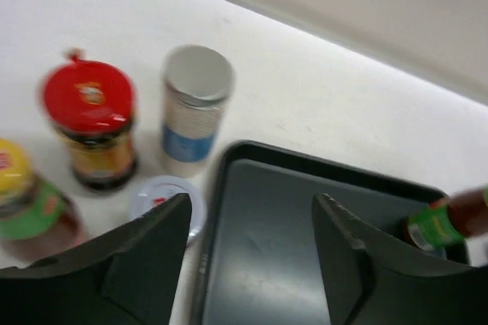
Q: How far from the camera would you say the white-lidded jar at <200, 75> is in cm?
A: 27.1 cm
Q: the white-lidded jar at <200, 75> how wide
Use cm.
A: 5.0 cm
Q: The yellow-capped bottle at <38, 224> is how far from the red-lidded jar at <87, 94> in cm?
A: 10.2 cm
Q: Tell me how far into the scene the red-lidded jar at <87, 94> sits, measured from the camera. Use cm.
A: 24.8 cm
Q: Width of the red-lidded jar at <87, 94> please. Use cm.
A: 5.9 cm
